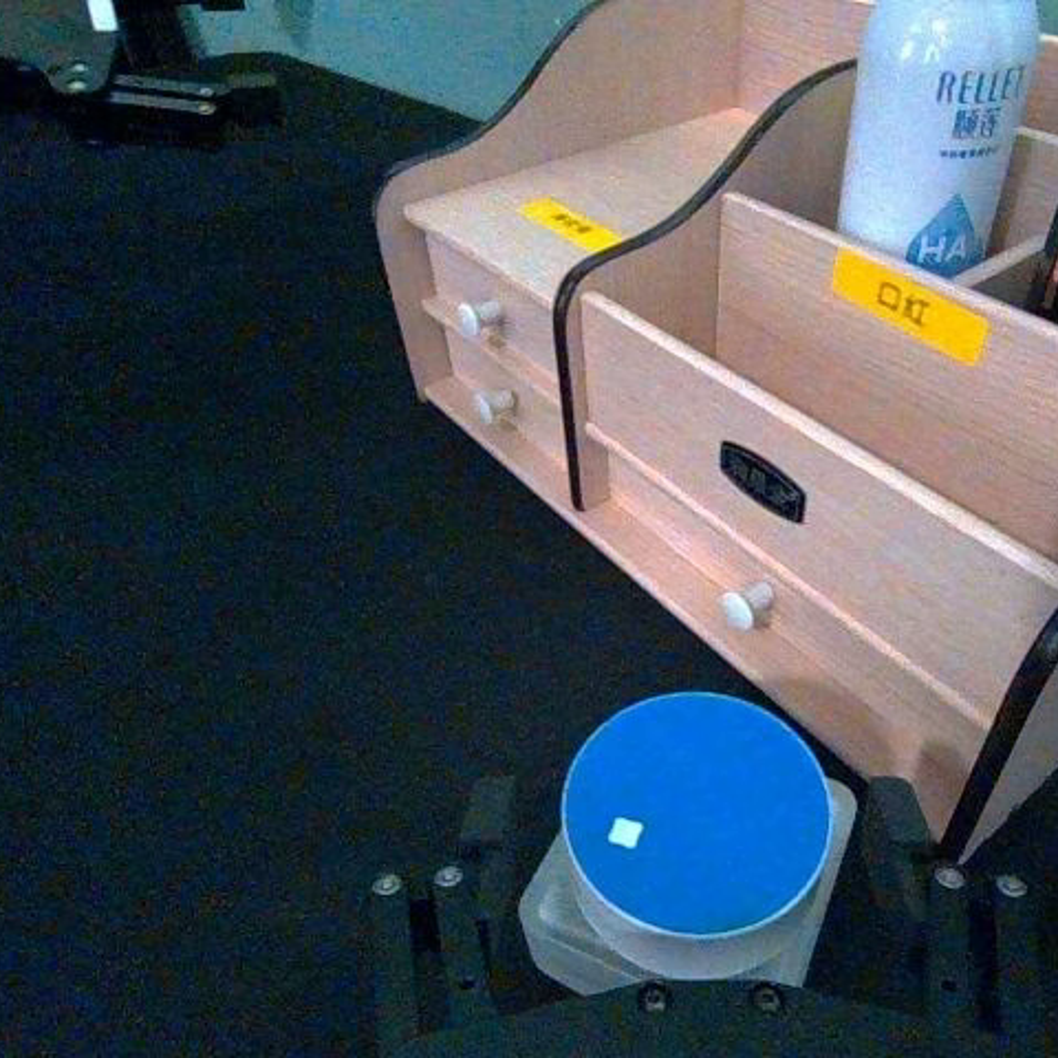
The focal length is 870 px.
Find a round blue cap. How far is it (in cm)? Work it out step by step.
Pixel: (697, 825)
Edge pixels: (563, 814), (829, 814)
Size in the image = 829 - 563 = 266 px
True size ≈ 5.2 cm
Distance = focal length * true size / size in the image = 870 * 5.2 / 266 = 17.0 cm
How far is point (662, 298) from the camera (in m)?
0.28
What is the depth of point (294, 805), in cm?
23.6
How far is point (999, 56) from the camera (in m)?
0.21
